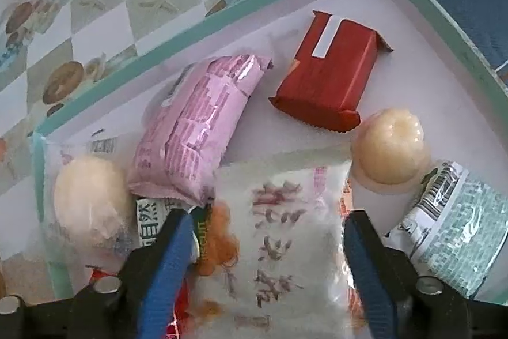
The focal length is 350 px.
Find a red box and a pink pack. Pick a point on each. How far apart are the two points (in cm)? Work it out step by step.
Red box: at (320, 90), depth ≈ 19.2 cm
Pink pack: at (179, 153), depth ≈ 17.1 cm
Difference in the image plane ≈ 8.0 cm
Depth difference = 19.2 - 17.1 = 2.1 cm
Distance = sqrt(difference in the image plane^2 + depth difference^2) = sqrt(8.0^2 + 2.1^2) = 8.3 cm
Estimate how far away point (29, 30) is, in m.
0.340
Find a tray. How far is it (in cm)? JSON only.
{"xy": [435, 74], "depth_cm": 20.5}
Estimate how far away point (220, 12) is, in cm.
23.0
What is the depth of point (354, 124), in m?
0.196
